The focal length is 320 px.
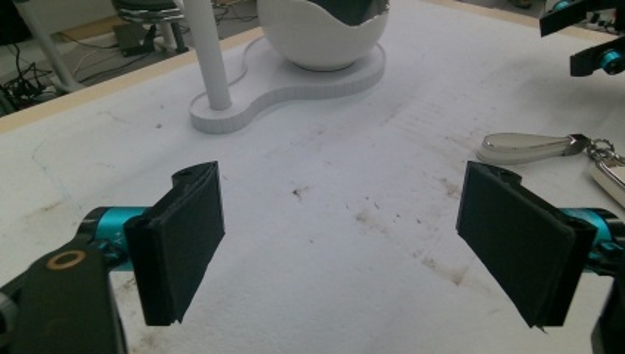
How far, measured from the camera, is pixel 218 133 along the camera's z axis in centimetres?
29.1

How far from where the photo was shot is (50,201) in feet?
0.76

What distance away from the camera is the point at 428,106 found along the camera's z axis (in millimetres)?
326

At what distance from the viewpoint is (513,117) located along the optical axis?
0.31 m

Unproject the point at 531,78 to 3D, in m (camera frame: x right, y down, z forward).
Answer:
(0.257, -0.115, 0.373)

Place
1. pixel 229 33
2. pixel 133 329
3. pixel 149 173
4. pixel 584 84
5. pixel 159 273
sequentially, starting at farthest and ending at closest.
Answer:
pixel 229 33
pixel 584 84
pixel 149 173
pixel 133 329
pixel 159 273

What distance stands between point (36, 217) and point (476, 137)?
13.97 inches

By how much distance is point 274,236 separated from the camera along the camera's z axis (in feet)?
0.69

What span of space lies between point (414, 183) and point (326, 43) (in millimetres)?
158

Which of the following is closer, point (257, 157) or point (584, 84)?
point (257, 157)

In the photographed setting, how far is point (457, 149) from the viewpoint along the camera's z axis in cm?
27.7

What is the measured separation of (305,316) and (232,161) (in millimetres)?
141

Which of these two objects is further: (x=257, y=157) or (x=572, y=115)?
(x=572, y=115)

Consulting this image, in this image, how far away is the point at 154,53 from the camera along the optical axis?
1866 mm

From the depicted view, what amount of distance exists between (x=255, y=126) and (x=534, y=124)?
0.27m

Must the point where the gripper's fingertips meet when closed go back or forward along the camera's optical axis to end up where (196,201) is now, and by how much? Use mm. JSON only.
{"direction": "back", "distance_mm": 28}

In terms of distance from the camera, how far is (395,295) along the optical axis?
183 millimetres

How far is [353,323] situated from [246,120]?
7.99 inches

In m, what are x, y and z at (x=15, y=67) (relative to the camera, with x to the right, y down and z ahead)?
(-1.573, -0.582, 1.683)

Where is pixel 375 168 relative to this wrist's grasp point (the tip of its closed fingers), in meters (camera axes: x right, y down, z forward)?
(0.041, -0.014, 0.145)

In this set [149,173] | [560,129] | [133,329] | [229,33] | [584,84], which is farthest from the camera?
[229,33]

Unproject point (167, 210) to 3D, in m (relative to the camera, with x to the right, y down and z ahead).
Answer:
(-0.034, 0.008, 0.073)

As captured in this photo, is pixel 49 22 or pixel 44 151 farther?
pixel 49 22

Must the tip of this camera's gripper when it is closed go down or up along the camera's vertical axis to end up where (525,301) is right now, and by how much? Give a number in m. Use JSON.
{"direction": "down", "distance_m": 0.023}

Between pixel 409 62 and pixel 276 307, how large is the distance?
1.120 feet

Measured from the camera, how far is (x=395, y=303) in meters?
0.18

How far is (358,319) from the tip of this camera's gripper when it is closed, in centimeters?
9.3
